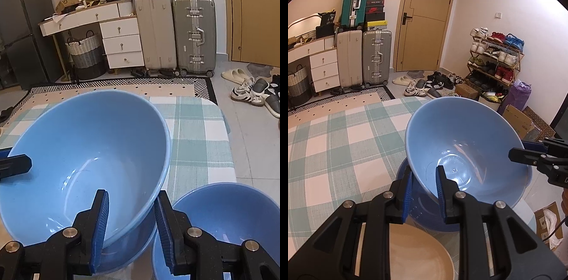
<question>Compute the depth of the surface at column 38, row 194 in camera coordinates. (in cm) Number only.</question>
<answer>18.9</answer>
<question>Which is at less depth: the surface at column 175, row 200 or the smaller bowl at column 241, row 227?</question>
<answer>smaller bowl at column 241, row 227</answer>
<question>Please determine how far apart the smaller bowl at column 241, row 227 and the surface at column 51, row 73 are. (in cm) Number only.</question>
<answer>249.5</answer>
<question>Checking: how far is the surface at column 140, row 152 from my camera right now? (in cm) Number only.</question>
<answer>19.8</answer>
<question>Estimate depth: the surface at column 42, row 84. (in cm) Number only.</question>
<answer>219.1</answer>
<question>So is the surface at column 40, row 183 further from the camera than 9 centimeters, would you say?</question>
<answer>yes</answer>
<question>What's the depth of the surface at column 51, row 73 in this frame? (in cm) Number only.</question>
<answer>216.3</answer>
